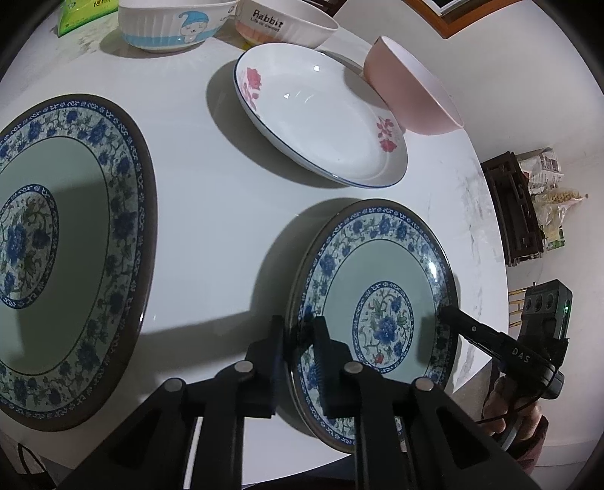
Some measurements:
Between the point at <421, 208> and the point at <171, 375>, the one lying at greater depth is the point at <421, 208>.
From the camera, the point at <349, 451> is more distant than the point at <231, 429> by 5.8 cm.
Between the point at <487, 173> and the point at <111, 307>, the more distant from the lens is the point at <487, 173>.
